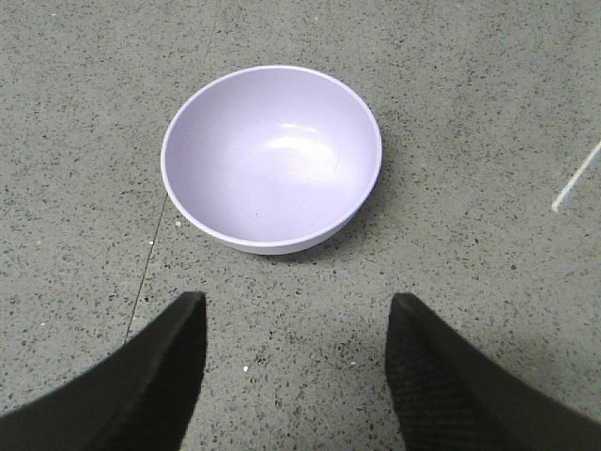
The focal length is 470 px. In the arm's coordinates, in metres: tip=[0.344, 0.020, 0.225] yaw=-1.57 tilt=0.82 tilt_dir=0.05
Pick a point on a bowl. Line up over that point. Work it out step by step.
Bowl: at (272, 150)
Going straight down, the gripper lands at: (309, 389)
Offset right in the image ≈ -0.026 m
Offset up in the image ≈ 0.162 m
Image right, in the arm's axes = (cos(yaw), sin(yaw)) = (cos(-1.57), sin(-1.57)) = (0.001, -1.000)
Image up, in the arm's axes = (-sin(yaw), cos(yaw)) = (1.000, 0.001)
Move = offset right × image right + offset up × image up = -0.026 × (0.001, -1.000) + 0.162 × (1.000, 0.001) = (0.162, 0.026) m
Goal = tip + move = (0.344, 0.020) + (0.162, 0.026) = (0.506, 0.046) m
Distance to move = √(0.162² + 0.026²) = 0.164 m
Already lined up (within 0.02 m)? 0.164 ≥ 0.02, so no
